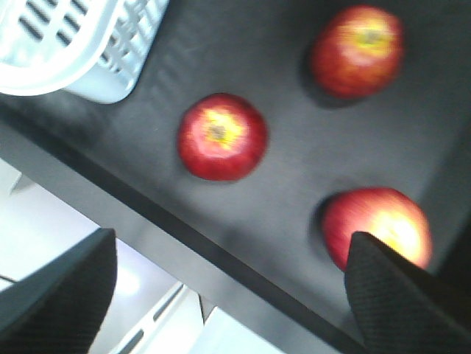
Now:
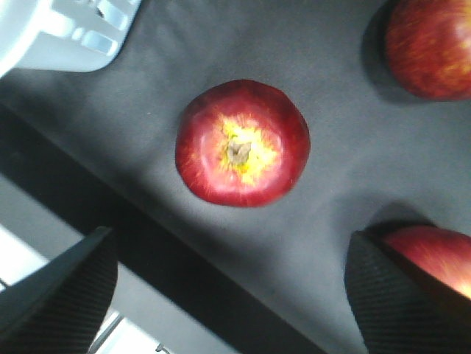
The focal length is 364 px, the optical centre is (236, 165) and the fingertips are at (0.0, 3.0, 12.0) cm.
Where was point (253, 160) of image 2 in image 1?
[228, 134]
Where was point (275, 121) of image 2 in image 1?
[241, 109]
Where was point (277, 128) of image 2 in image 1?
[243, 113]
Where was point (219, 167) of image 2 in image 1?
[206, 141]
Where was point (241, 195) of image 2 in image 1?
[222, 159]
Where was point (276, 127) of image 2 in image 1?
[242, 113]
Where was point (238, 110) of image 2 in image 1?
[216, 105]
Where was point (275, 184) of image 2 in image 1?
[245, 148]
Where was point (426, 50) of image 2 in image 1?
[327, 62]
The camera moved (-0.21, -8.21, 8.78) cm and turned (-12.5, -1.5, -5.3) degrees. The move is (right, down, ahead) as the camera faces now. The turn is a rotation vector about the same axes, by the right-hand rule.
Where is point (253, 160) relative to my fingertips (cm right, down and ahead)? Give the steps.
Match in image 1: (228, 134)
Lens distortion: small
With the camera's turn undone = (228, 134) rotated by (12.5, 1.5, 5.3) degrees = (244, 51)
Disparity in y = 51 - 160 = -109 px
Pixels from centre = 51 - 165 = -114 px
Depth = (focal length * move down - pixels from centre * move ahead) / disparity = (364 * (-8.21) - (-114) * 8.78) / (-109) = (-2988.44 - (-1000.92)) / (-109) = -1987.52 / (-109) = 18.2 cm
Right of the camera = (x - centre x) * depth / focal length = (253 - 236) * 18.2 / 364 = 0.8 cm
Down from the camera = (y - centre y) * depth / focal length = (160 - 165) * 18.2 / 364 = -0.2 cm
From the fingertips = (right, down, depth) - fingertips = (0.8, -0.2, 18.2) - (0.0, 3.0, 12.0) = (0.8, -3.2, 6.2) cm
Is that point where the fingertips would close? no
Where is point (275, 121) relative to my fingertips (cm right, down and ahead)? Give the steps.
Match in image 1: (241, 109)
Lens distortion: small
With the camera's turn undone = (241, 109) rotated by (12.5, 1.5, 5.3) degrees = (260, 25)
Disparity in y = 25 - 121 = -96 px
Pixels from centre = 25 - 165 = -140 px
Depth = (focal length * move down - pixels from centre * move ahead) / disparity = (364 * (-8.21) - (-140) * 8.78) / (-96) = (-2988.44 - (-1229.2)) / (-96) = -1759.24 / (-96) = 18.3 cm
Right of the camera = (x - centre x) * depth / focal length = (275 - 236) * 18.3 / 364 = 2.0 cm
Down from the camera = (y - centre y) * depth / focal length = (121 - 165) * 18.3 / 364 = -2.2 cm
From the fingertips = (right, down, depth) - fingertips = (2.0, -2.2, 18.3) - (0.0, 3.0, 12.0) = (2.0, -5.2, 6.3) cm
Is that point where the fingertips would close? no
